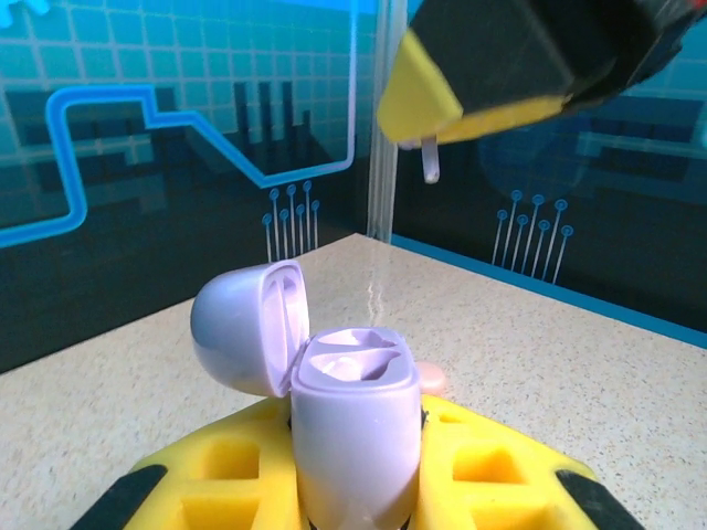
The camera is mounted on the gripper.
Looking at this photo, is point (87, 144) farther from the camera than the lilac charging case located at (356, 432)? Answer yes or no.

yes

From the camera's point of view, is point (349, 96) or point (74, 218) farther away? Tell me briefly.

Point (349, 96).

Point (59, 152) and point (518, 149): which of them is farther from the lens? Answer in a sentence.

I think point (518, 149).

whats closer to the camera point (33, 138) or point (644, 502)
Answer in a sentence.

I'd say point (644, 502).

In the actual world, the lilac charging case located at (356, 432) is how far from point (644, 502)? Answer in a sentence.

They're about 417 mm apart.

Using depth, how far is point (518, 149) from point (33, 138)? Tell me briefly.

About 658 mm.

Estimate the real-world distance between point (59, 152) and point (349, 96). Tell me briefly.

Around 475 mm.

